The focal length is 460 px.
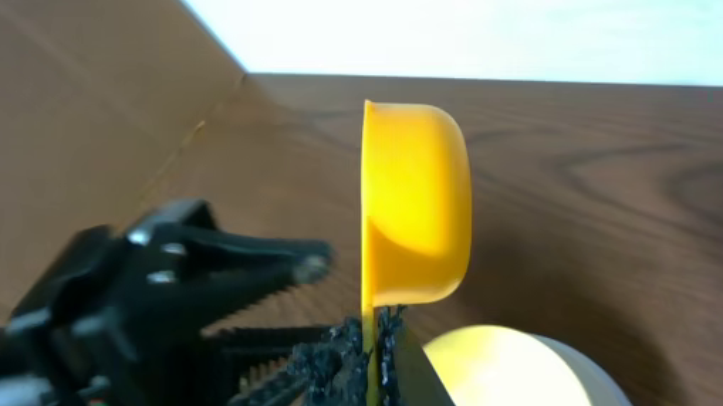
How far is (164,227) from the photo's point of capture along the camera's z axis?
19.0 centimetres

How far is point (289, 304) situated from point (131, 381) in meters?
0.35

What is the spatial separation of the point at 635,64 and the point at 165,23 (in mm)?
760

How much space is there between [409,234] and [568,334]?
284 mm

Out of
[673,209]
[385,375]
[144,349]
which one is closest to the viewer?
[385,375]

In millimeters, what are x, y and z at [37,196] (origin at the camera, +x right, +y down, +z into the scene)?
(-542, -11, 762)

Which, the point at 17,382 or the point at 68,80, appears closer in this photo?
the point at 17,382

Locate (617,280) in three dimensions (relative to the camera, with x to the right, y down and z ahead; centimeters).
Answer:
(18.8, 5.7, 33.8)

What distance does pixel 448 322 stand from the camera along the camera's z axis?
39.0cm

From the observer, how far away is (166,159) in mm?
884

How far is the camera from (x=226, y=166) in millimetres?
762

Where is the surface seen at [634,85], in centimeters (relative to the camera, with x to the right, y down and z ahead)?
(25.5, -10.9, 42.6)

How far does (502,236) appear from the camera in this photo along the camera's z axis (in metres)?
0.41

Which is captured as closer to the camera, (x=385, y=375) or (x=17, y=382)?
(x=385, y=375)

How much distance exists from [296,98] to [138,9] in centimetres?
32.5

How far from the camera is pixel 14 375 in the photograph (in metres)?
0.16

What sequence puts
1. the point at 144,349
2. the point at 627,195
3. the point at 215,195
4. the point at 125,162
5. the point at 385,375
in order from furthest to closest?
the point at 125,162 → the point at 215,195 → the point at 627,195 → the point at 144,349 → the point at 385,375

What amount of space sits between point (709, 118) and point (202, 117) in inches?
32.00

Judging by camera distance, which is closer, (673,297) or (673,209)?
(673,297)

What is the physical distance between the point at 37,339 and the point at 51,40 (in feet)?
2.52

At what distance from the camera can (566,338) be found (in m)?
0.33

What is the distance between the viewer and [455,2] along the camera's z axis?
46.9 cm

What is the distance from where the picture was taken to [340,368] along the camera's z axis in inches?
3.12
